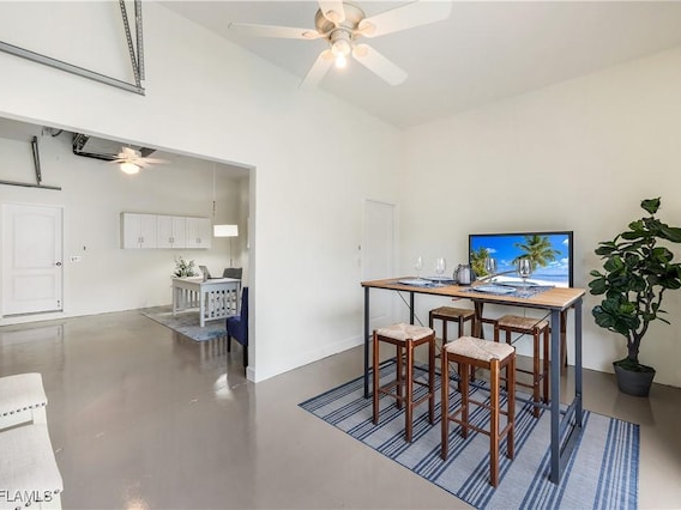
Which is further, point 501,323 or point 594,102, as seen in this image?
point 594,102

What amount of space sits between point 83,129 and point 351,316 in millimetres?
3341

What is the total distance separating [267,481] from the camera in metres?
1.89

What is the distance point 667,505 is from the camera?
163cm

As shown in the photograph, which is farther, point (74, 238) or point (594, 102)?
point (74, 238)

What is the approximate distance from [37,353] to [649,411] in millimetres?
6486

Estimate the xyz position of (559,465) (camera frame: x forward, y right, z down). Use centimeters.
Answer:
(188, 130, 125)

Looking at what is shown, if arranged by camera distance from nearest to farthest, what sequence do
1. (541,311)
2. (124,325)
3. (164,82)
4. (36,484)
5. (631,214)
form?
1. (36,484)
2. (164,82)
3. (631,214)
4. (541,311)
5. (124,325)

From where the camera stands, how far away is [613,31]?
274cm

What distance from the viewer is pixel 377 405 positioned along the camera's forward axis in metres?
2.46

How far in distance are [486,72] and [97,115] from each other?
141 inches

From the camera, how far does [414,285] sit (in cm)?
265

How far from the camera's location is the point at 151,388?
10.3 feet

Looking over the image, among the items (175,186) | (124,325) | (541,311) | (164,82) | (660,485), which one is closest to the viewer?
(660,485)

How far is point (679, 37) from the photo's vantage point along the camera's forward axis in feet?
9.17

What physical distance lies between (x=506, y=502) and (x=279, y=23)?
3752 millimetres

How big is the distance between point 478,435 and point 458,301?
2.33 meters

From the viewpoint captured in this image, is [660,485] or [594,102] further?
[594,102]

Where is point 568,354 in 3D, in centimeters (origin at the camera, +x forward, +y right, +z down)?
(359, 260, 114)

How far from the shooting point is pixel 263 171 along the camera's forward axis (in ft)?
11.0

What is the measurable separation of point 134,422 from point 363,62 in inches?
126

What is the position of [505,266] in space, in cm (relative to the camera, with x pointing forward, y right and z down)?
(376, 196, 13)

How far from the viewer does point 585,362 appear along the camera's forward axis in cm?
348
